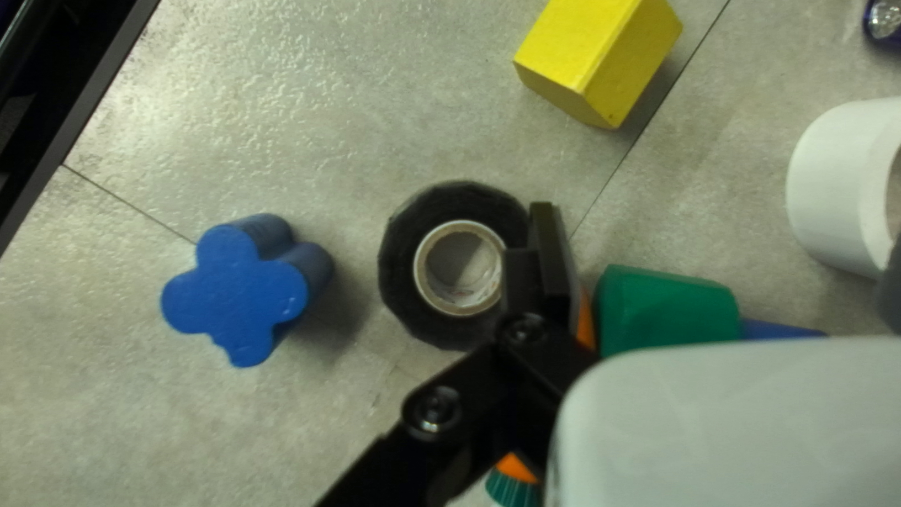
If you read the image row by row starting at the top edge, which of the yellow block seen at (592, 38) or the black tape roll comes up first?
the yellow block
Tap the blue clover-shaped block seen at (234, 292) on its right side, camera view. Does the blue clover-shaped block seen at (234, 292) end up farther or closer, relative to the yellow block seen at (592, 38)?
farther
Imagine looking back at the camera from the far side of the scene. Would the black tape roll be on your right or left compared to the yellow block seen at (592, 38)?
right
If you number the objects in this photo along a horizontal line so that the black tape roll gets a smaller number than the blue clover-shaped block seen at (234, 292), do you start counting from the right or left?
right
